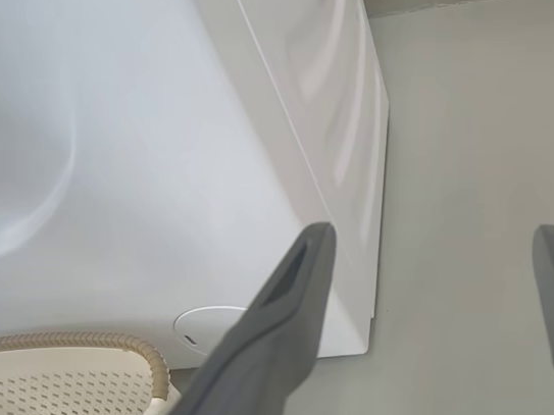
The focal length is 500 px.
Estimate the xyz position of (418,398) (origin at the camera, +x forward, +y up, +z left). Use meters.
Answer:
(0.456, -0.180, -0.130)

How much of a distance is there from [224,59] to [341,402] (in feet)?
1.14

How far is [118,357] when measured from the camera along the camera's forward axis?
1.574 feet

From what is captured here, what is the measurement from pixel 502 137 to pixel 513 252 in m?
0.21

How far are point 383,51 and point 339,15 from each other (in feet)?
1.43

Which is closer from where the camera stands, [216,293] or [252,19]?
[252,19]

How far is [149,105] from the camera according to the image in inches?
12.13

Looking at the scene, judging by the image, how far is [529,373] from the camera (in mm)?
423

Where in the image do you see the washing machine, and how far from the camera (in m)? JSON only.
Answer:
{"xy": [173, 98], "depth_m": 0.301}

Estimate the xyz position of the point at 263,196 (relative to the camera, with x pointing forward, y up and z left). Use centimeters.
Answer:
(34.5, 0.8, 0.8)

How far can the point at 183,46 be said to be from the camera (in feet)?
0.90

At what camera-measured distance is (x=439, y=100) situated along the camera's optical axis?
0.77m

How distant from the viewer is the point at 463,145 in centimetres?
67.6

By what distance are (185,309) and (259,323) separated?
39.6 centimetres

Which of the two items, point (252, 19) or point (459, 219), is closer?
point (252, 19)

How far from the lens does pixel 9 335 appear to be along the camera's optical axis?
54.9 centimetres

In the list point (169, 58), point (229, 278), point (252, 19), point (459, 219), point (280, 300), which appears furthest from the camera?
point (459, 219)

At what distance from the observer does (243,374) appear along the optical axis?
0.08 metres
